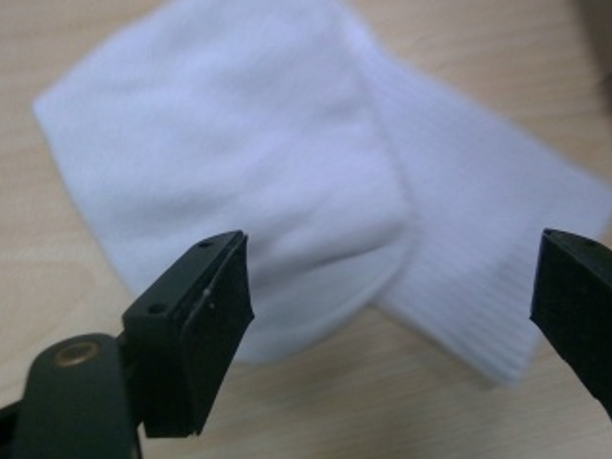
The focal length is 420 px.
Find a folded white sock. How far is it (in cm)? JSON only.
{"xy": [310, 173], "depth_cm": 12.9}
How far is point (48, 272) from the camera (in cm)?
12.5
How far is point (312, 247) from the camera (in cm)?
13.0
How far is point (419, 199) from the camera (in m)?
0.133
